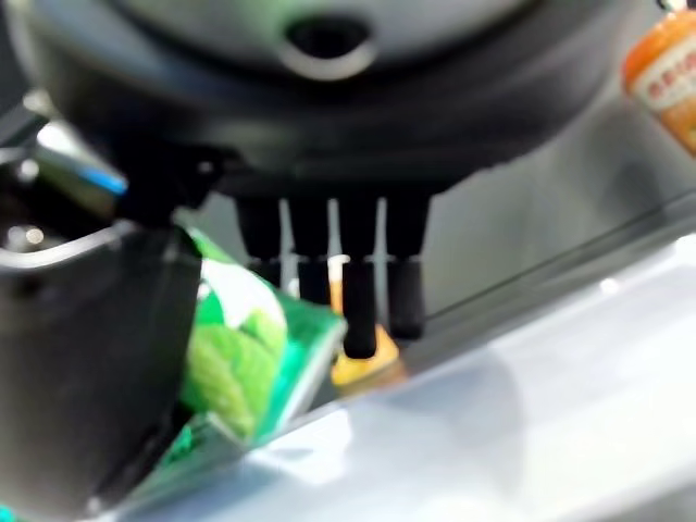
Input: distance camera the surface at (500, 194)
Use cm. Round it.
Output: 37
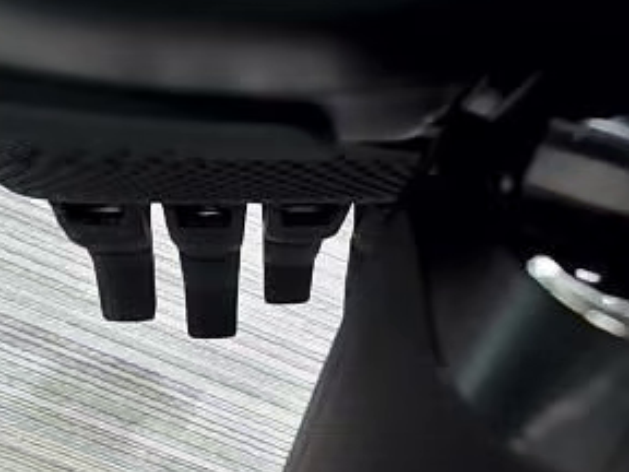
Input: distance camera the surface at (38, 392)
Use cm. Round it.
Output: 56
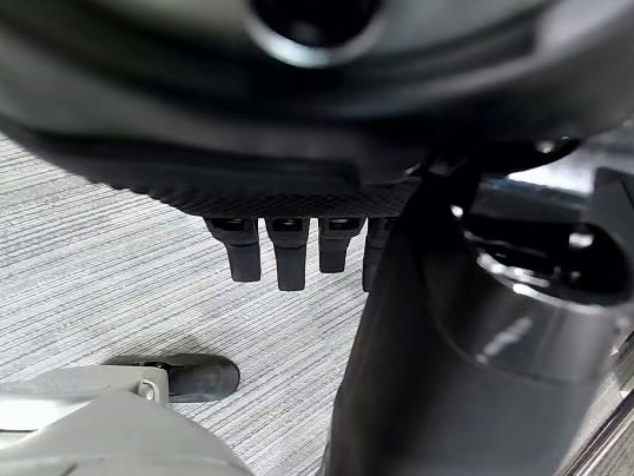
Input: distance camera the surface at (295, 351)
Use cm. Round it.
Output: 65
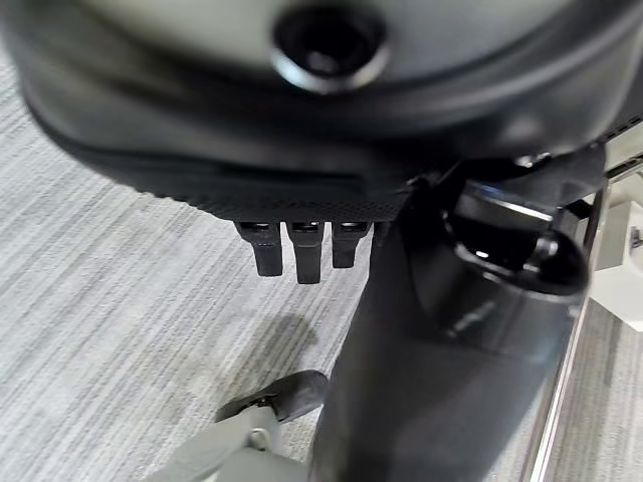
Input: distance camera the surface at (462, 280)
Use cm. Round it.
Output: 6
